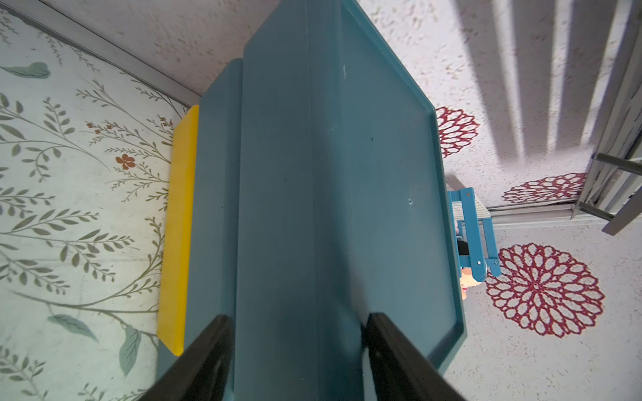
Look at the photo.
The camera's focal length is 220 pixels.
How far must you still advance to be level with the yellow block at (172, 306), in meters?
0.062

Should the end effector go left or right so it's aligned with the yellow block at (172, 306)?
left

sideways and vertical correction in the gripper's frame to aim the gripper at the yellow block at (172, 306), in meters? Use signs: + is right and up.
[-0.107, -0.067]

